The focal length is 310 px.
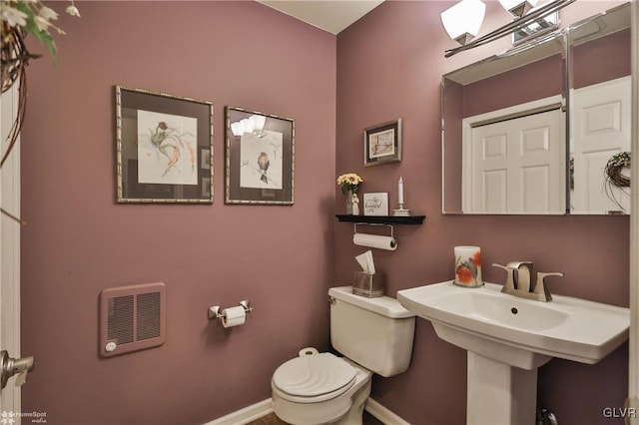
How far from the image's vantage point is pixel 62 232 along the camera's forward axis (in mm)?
1360

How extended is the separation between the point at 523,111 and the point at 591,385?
41.6 inches

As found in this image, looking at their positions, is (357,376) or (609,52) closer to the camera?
(609,52)

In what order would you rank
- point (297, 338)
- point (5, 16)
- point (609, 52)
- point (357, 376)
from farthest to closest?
point (297, 338) > point (357, 376) > point (609, 52) > point (5, 16)

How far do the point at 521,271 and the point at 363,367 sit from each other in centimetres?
98

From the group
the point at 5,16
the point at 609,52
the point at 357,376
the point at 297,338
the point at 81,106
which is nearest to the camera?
the point at 5,16

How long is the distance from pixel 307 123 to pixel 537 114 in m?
1.29

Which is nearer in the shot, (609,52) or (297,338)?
(609,52)

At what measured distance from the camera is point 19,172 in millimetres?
1247

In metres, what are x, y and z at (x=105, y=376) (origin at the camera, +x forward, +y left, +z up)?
(1.45, 0.99, -0.76)

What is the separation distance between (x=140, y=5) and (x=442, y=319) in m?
1.93

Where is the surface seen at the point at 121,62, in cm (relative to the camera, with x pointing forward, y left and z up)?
(148, 93, 71)

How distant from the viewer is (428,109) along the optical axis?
1.64 metres

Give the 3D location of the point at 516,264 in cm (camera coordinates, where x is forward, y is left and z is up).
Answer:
(122, -77, -20)

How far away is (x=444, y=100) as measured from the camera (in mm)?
1553

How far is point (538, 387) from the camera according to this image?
48.5 inches

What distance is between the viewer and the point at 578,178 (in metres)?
1.14

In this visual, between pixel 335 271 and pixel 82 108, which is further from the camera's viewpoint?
pixel 335 271

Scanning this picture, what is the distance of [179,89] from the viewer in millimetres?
1625

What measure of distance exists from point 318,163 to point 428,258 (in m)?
0.97

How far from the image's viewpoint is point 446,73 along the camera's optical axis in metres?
1.55

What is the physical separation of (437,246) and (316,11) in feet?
5.31

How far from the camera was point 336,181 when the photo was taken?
219 centimetres
